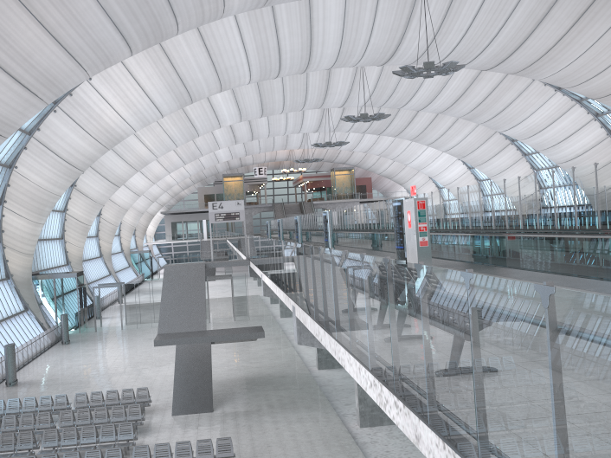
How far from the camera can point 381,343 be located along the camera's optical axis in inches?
251

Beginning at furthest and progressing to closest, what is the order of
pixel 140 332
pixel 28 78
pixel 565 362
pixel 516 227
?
pixel 140 332 > pixel 28 78 > pixel 516 227 > pixel 565 362

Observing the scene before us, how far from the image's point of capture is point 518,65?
51363mm

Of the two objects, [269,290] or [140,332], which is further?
[140,332]

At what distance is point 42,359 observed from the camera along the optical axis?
4117 centimetres

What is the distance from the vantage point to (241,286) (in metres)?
53.0

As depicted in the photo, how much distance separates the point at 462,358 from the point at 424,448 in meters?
1.28

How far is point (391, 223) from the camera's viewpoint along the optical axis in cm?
3323

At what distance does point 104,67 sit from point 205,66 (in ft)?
46.5

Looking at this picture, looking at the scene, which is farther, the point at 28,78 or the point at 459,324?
the point at 28,78

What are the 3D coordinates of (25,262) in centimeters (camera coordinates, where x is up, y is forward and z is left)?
(-209, 4766, 1741)

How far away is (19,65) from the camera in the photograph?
2744 centimetres

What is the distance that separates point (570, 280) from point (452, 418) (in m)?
9.31

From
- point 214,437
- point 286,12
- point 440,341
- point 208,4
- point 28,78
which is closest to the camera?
point 440,341

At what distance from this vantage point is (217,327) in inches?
1967

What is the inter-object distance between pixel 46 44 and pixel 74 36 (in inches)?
42.4

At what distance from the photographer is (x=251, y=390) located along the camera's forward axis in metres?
30.2

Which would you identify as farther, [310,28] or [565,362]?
[310,28]

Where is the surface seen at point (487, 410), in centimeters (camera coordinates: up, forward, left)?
(-91, 387, -91)

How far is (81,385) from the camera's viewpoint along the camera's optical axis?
33.2m

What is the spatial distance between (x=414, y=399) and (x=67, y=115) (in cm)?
4138

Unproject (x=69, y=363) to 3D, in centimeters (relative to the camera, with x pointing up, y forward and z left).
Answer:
(-688, 3946, 1210)

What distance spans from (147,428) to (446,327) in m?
22.5
